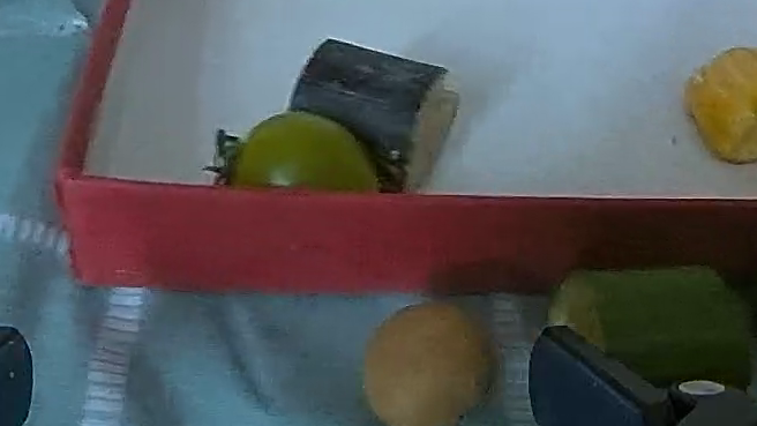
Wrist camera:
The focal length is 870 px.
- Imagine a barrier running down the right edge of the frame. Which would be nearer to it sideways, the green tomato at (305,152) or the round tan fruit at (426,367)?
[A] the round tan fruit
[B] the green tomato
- [A]
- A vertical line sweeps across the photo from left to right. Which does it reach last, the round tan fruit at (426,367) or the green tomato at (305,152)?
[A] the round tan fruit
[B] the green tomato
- [A]
